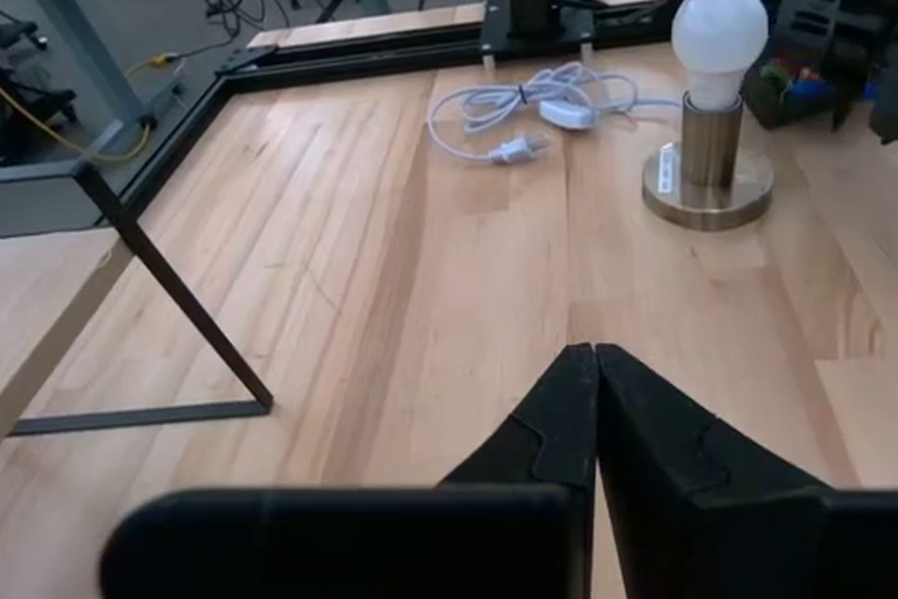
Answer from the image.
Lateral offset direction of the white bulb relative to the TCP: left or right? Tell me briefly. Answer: From what I can see, right.
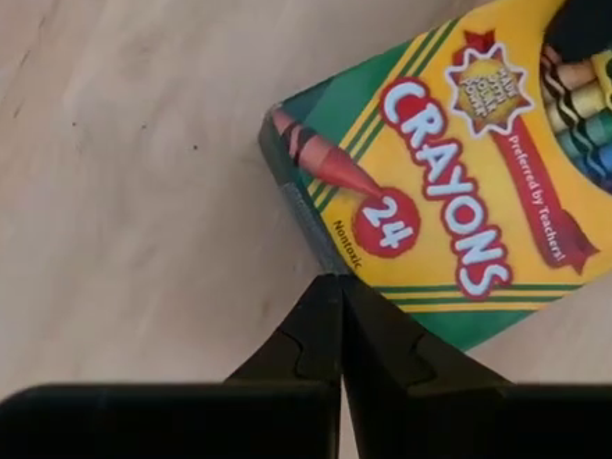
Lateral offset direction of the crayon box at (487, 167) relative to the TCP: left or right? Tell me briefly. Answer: From what I can see, right.
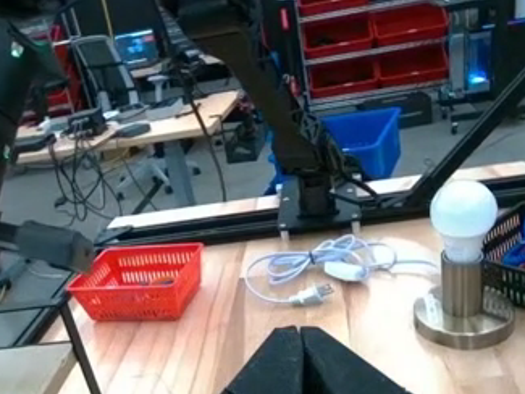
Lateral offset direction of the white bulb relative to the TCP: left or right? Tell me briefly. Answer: From what I can see, right.
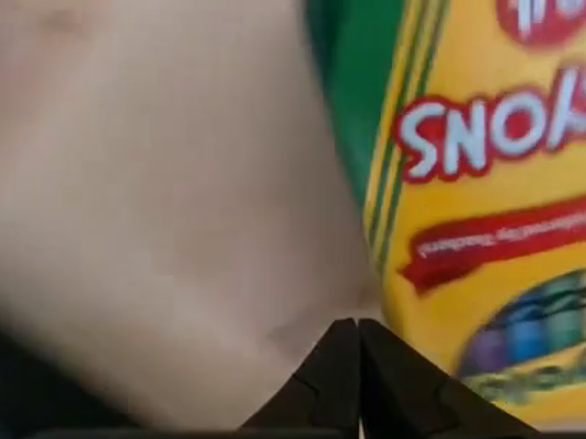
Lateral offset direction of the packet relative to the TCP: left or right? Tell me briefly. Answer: From what I can see, right.
